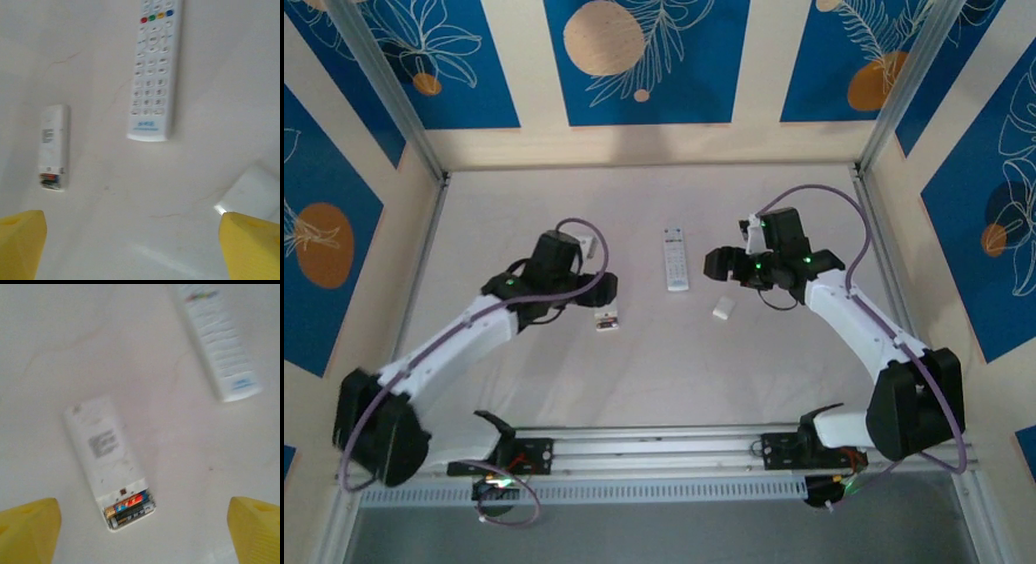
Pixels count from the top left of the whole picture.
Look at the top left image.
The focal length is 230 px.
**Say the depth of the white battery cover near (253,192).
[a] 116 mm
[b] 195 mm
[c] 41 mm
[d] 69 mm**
[b]

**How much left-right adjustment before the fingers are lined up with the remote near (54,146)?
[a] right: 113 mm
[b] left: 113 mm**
[b]

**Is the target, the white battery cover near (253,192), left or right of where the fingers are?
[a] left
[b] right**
[b]

